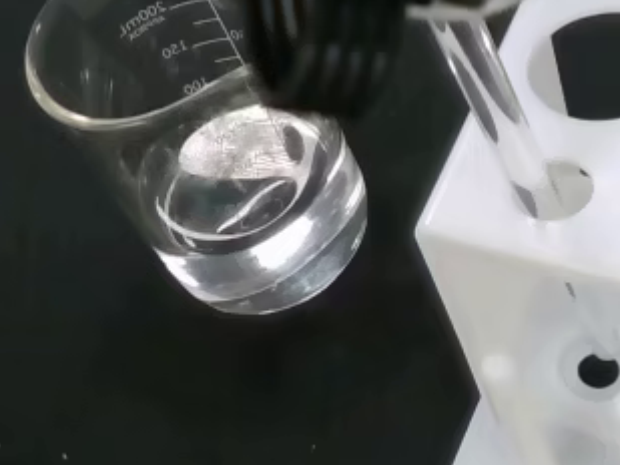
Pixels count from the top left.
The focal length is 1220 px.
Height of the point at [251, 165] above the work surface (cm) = 4.5
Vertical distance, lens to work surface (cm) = 29.8
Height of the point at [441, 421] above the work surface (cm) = 0.0
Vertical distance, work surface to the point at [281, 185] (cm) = 3.8
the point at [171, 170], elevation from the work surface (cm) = 5.9
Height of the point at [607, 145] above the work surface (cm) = 8.6
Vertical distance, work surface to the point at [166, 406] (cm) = 0.0
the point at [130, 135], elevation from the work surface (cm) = 9.0
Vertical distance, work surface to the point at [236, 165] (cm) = 4.7
